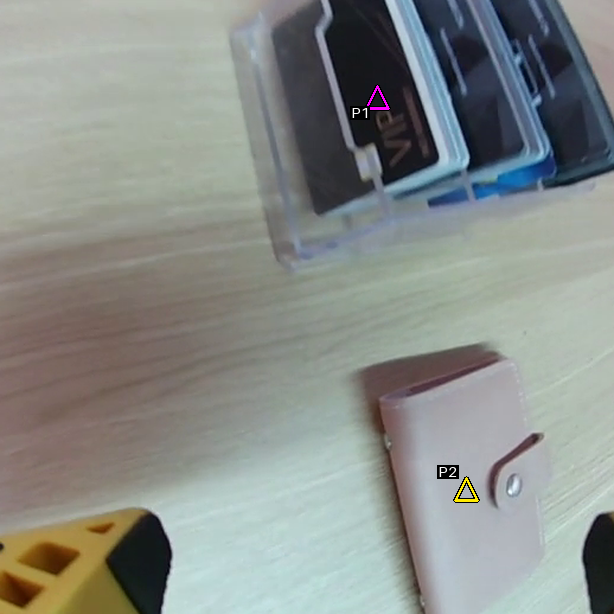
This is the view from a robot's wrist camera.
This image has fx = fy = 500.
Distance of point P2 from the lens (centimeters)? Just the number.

18.5

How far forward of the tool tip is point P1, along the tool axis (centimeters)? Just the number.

11.3

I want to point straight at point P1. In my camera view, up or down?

up

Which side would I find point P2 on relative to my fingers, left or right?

right

